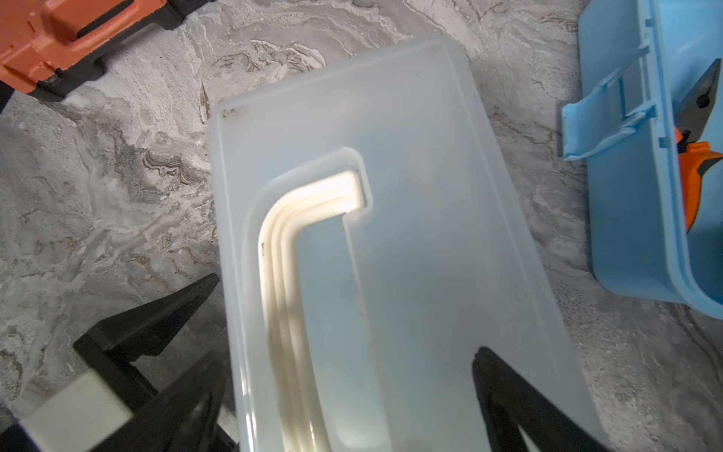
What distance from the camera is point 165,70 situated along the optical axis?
1.071ft

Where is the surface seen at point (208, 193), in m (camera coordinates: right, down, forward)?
(-0.157, -0.030, 0.278)

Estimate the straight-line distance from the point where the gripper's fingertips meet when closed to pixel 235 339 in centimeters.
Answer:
6.0

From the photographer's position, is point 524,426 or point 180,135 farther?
point 180,135

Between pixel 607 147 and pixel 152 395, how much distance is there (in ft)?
1.225

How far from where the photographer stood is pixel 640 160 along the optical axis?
169mm

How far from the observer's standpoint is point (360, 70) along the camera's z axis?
0.444 feet

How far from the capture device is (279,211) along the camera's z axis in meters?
0.121

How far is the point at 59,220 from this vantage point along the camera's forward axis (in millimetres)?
293

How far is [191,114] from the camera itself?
11.95 inches

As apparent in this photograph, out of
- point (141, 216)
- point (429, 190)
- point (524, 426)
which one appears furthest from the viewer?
point (141, 216)

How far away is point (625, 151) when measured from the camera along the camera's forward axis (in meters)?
0.182

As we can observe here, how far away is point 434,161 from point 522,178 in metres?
0.156

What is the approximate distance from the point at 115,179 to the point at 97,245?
73 millimetres

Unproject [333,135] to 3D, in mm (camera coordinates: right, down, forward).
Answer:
(-9, -41, 128)

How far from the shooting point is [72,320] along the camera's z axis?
26.6 centimetres

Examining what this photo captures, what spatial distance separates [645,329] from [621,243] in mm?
73

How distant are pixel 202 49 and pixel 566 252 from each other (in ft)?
1.490

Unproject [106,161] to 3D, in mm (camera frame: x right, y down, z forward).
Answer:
(-295, -69, 304)

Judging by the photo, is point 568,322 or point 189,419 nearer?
point 189,419

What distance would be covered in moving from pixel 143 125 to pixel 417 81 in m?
0.342

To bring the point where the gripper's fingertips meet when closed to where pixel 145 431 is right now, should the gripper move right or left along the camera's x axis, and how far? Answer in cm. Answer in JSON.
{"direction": "left", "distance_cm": 5.0}

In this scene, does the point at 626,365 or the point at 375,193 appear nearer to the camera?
the point at 375,193

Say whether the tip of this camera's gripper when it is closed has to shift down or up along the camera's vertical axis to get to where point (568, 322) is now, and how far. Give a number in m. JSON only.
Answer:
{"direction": "down", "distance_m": 0.025}

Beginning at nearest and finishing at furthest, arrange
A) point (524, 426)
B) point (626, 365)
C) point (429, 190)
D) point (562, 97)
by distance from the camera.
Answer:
1. point (524, 426)
2. point (429, 190)
3. point (626, 365)
4. point (562, 97)

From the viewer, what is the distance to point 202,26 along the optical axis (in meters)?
0.333

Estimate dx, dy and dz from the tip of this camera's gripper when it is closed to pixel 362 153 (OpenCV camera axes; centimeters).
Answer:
(0.5, -8.3, 3.0)
